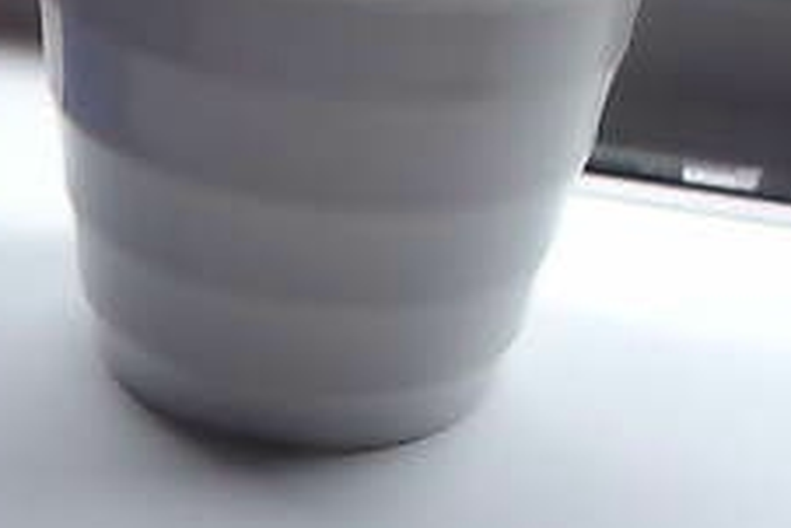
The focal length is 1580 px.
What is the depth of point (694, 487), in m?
0.41
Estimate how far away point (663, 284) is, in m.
0.51
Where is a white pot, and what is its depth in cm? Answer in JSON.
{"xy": [320, 162], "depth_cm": 35.0}
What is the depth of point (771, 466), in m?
0.42
